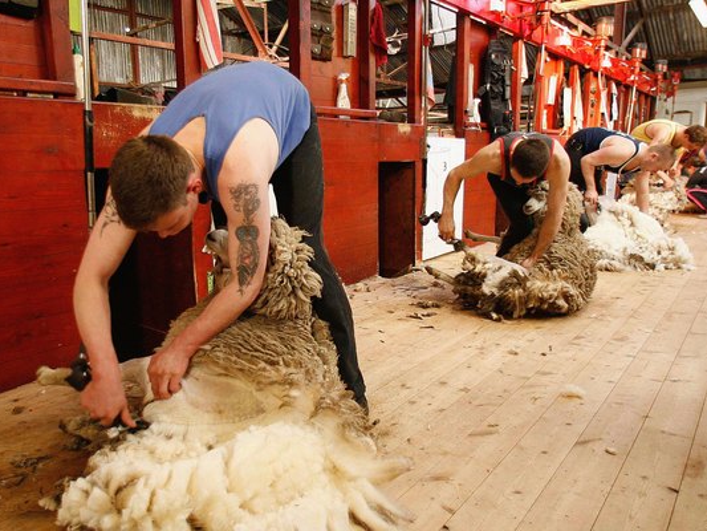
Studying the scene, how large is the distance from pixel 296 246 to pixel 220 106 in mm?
492

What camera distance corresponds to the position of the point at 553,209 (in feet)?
12.0

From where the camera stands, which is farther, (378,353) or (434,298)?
(434,298)

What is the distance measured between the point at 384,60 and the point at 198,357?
4288mm

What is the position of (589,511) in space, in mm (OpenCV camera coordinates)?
(684, 716, 1662)

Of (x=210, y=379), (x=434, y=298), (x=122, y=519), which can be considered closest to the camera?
(x=122, y=519)

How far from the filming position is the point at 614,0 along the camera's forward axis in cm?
716

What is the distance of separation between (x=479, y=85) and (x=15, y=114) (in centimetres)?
538

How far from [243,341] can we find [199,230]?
1.60 m

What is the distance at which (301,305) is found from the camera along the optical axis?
71.6 inches

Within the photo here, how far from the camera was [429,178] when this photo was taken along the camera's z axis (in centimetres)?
542

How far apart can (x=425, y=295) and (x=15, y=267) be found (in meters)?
2.79

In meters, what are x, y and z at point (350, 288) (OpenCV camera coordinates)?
(-0.03, 0.18, 4.43)

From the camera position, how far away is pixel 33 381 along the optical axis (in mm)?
2530

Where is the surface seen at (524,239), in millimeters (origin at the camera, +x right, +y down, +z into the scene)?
(1185, -180, 3951)

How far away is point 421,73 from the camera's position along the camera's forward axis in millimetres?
5243

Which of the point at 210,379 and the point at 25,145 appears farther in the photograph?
the point at 25,145

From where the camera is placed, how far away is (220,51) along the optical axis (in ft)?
10.7

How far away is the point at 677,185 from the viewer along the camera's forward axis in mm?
9328

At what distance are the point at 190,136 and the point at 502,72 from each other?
5.74m

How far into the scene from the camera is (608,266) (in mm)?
5126

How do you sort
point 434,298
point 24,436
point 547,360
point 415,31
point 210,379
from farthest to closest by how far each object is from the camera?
point 415,31 → point 434,298 → point 547,360 → point 24,436 → point 210,379

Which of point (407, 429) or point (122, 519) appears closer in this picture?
point (122, 519)
